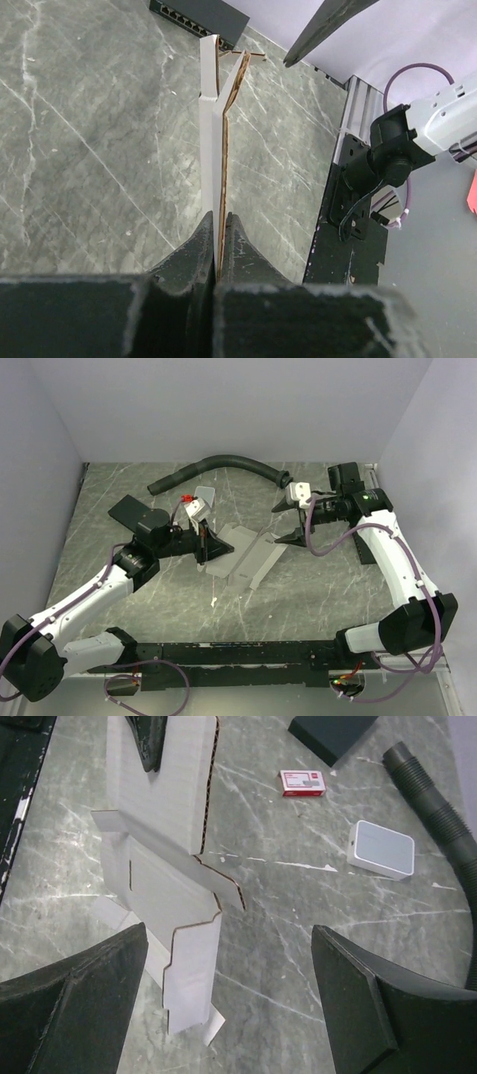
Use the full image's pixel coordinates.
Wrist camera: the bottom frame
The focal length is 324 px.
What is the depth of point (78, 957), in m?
0.105
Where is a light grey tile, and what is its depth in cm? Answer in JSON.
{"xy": [382, 849], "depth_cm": 49.9}
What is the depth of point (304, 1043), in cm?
40.7
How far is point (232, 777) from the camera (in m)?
0.497
